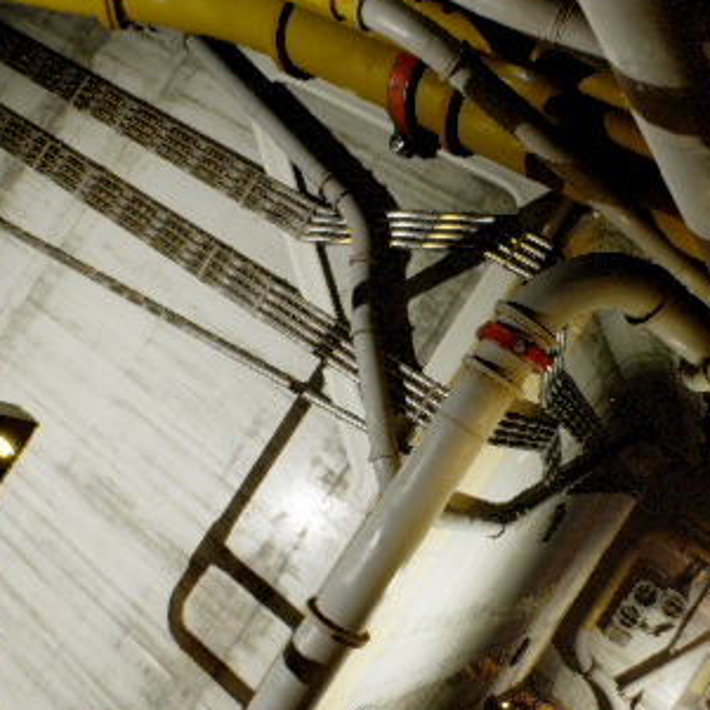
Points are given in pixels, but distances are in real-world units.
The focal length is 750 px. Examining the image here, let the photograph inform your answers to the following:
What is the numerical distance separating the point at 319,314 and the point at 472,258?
1.62m

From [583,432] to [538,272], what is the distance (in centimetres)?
519

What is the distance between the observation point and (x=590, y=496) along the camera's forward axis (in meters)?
15.3

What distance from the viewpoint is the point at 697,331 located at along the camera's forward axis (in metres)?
6.62

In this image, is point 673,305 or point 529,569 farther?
point 529,569

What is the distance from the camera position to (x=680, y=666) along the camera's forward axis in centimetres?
2037

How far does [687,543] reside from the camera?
21.0 meters

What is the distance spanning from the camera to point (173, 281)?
8.76m

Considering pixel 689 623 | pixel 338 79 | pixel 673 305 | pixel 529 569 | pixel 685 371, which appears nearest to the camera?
pixel 673 305

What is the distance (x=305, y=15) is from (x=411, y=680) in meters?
8.97

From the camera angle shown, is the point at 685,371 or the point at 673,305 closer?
the point at 673,305

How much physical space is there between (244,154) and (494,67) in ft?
11.5

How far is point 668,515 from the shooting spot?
22.1 metres

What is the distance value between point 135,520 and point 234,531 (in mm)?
1200

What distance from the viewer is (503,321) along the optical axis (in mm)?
6368

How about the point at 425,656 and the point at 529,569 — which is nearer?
the point at 425,656

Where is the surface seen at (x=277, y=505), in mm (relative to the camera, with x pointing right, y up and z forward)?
(-710, -1495, 7471)

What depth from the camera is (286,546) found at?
7.31 meters

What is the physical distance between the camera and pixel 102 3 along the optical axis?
27.3 ft

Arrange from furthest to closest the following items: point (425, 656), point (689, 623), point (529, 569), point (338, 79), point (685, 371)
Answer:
point (689, 623) > point (529, 569) > point (425, 656) > point (338, 79) > point (685, 371)

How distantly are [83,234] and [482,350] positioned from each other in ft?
17.7

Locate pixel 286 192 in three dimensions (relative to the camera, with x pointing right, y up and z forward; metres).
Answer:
(-0.65, 1.69, 8.24)

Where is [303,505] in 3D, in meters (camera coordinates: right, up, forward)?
(-0.45, -1.48, 7.35)
